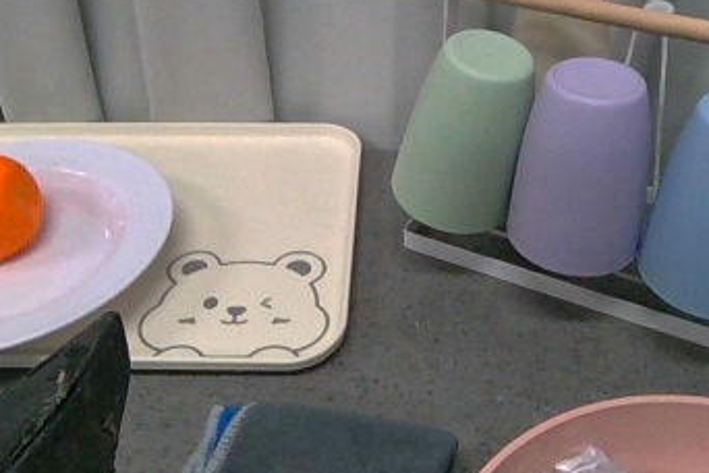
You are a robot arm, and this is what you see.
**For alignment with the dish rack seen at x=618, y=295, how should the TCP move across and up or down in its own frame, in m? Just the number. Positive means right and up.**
(0.136, -0.263)

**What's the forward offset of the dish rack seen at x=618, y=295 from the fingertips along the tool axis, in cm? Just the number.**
31.9

